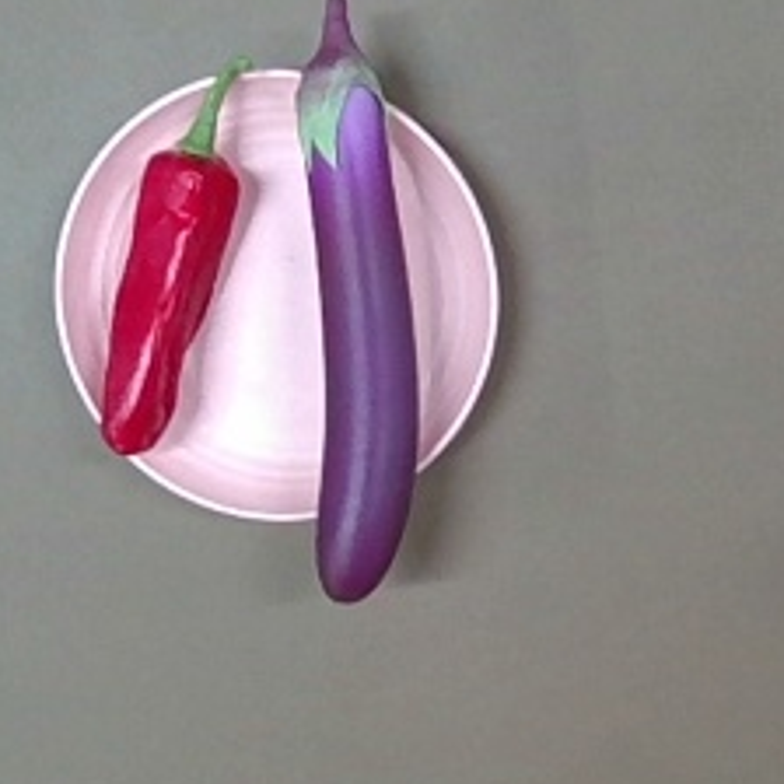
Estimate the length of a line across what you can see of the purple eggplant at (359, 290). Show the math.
True size ≈ 23.8 cm
Endpoints: (349, 18), (372, 588)
Size in the image = √((372 − 349)² + (588 − 18)²) = 570 px
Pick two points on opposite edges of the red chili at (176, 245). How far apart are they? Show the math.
True size ≈ 16.3 cm
Endpoints: (129, 451), (214, 83)
Size in the image = √((214 − 129)² + (451 − 83)²) = 378 px
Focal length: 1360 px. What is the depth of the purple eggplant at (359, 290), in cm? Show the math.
Depth = focal length × true size / size in the image = 1360 × 23.8 / 570 = 56.8 cm
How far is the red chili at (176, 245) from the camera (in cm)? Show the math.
Depth = focal length × true size / size in the image = 1360 × 16.3 / 378 = 58.6 cm
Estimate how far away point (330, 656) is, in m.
0.645
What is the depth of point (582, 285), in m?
0.615
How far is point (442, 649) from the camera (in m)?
0.642
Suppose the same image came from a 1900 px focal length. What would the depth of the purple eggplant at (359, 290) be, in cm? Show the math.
Depth = focal length × true size / size in the image = 1900 × 23.8 / 570 = 79.3 cm
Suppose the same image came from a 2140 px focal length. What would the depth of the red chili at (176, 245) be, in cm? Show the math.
Depth = focal length × true size / size in the image = 2140 × 16.3 / 378 = 92.3 cm
